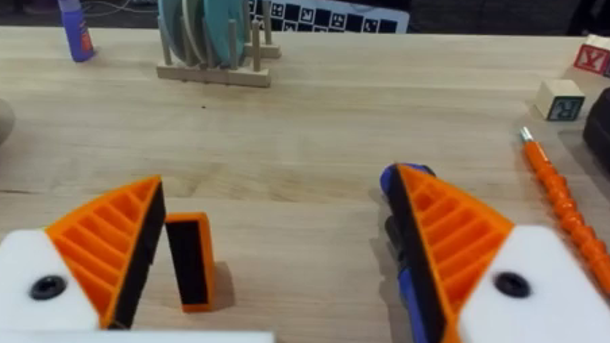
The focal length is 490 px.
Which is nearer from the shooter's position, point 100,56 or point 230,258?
point 230,258

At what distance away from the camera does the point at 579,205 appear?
41.6 centimetres

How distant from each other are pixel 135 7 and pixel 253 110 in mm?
2724

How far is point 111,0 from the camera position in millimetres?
2938

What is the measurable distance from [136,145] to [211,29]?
0.459 feet

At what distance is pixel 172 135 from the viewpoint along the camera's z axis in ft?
1.521

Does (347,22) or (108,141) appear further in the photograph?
(347,22)

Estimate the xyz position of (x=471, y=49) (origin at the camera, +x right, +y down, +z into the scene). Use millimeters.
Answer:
(202, -150, 614)

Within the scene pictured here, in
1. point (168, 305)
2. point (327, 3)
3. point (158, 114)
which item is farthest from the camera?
point (327, 3)

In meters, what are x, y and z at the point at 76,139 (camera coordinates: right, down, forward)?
(-0.217, -0.030, 0.453)

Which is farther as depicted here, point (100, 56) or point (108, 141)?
point (100, 56)

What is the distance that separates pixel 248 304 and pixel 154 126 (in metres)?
0.225

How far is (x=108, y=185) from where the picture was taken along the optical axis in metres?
0.408

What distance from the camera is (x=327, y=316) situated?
32.7cm

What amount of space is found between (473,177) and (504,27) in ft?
7.449

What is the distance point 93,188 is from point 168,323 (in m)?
0.151

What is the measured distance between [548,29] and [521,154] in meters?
2.316

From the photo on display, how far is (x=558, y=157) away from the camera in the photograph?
46.2 centimetres

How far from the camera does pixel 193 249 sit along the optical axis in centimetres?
28.2

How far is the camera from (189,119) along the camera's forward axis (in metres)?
0.484

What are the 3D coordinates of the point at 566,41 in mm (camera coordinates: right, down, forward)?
(326, -164, 639)

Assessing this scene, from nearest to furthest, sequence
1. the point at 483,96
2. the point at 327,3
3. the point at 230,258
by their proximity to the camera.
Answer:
1. the point at 230,258
2. the point at 483,96
3. the point at 327,3

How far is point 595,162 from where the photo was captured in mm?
459
